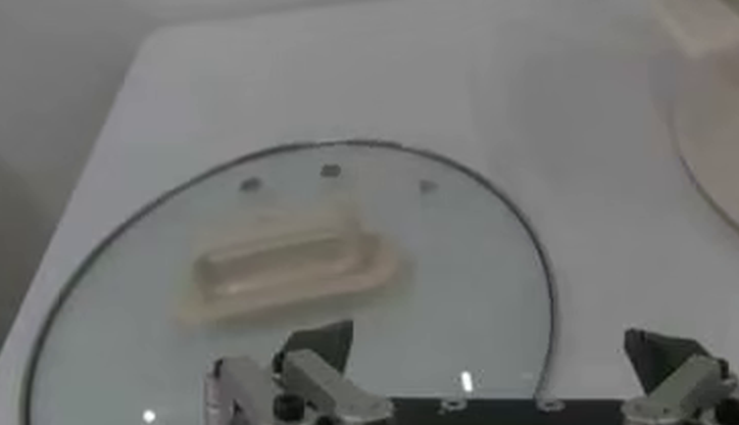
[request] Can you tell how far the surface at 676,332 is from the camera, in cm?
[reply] 33 centimeters.
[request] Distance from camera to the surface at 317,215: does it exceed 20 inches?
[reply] No.
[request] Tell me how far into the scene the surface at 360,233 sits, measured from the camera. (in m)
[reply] 0.36 meters.
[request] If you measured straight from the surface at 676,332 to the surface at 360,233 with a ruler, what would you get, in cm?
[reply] 17 centimeters.
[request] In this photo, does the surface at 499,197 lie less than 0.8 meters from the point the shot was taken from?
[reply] Yes.
